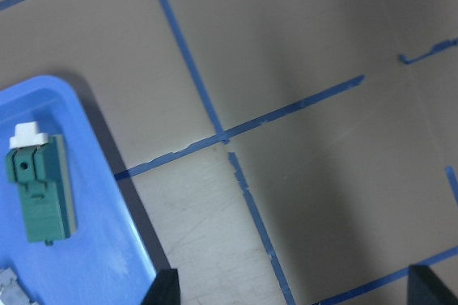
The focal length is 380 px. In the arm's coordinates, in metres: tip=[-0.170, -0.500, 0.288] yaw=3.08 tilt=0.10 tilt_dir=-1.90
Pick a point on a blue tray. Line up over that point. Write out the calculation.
Blue tray: at (89, 280)
Spot straight below the gripper: (267, 184)
Error right in the image ~ -0.218 m
Error up in the image ~ -0.112 m
Image right, in the arm's axes = (cos(yaw), sin(yaw)) = (cos(3.08), sin(3.08)) = (-0.998, 0.062)
Image up, in the arm's axes = (-sin(yaw), cos(yaw)) = (-0.062, -0.998)
Move = error right * image right + error up * image up = -0.218 * (-0.998, 0.062) + (-0.112) * (-0.062, -0.998) = (0.225, 0.098) m
Goal = tip + move = (-0.170, -0.500) + (0.225, 0.098) = (0.055, -0.402) m
Length of the move = sqrt(0.225**2 + 0.098**2) = 0.245 m
Lined up before the move (within 0.02 m)? 0.245 >= 0.02, so no
